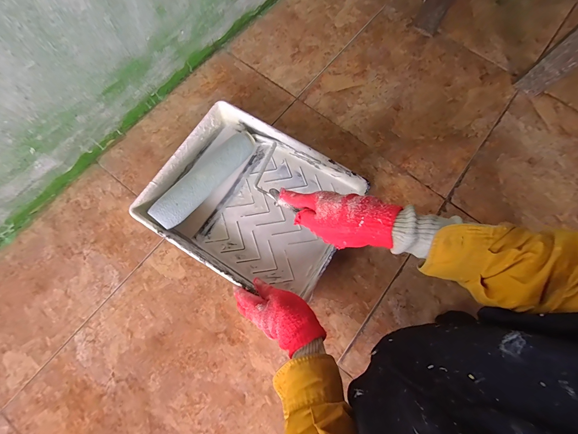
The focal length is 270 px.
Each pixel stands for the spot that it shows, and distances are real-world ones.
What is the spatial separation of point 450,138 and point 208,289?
0.619 meters

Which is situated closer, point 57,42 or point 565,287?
point 565,287

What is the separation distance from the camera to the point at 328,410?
1.039ft

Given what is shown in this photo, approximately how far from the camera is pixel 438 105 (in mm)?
640

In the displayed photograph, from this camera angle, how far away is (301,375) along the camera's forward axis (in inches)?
13.44

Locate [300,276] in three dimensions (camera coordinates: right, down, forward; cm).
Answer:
(2.0, 10.8, 48.0)

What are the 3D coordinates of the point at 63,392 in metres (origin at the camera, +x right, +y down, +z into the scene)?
(-0.384, 0.300, 0.456)

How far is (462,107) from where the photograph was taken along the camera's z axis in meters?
0.637

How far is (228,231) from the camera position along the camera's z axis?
0.508 m

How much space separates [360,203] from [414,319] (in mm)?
311

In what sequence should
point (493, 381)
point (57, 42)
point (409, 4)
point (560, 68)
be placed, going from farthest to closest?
point (409, 4), point (560, 68), point (57, 42), point (493, 381)

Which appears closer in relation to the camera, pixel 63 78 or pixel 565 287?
pixel 565 287

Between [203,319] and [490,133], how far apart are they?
0.743m

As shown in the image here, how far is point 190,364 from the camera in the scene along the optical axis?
0.471m

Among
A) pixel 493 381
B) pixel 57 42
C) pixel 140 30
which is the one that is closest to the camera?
pixel 493 381

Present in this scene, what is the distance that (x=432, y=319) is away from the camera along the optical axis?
50.5 cm

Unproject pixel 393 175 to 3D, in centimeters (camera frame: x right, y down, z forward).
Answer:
(22.6, -9.0, 57.8)

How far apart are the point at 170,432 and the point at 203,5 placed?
2.664ft

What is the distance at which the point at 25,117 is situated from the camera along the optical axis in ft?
1.418

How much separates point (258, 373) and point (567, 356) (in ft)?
1.372

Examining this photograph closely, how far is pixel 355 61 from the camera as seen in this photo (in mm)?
661

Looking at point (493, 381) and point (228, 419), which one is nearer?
point (493, 381)
